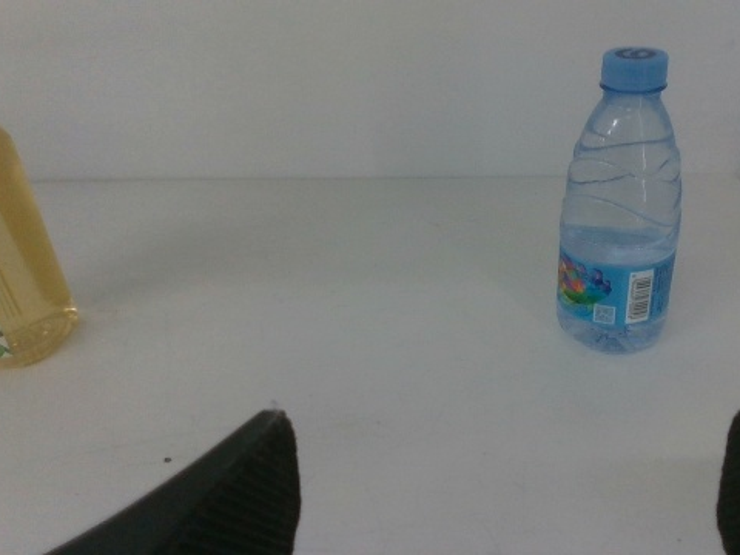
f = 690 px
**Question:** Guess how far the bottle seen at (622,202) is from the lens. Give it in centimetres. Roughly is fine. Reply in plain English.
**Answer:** Its depth is about 35 centimetres.

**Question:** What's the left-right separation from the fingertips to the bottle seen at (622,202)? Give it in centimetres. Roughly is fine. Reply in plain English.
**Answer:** About 7 centimetres right.

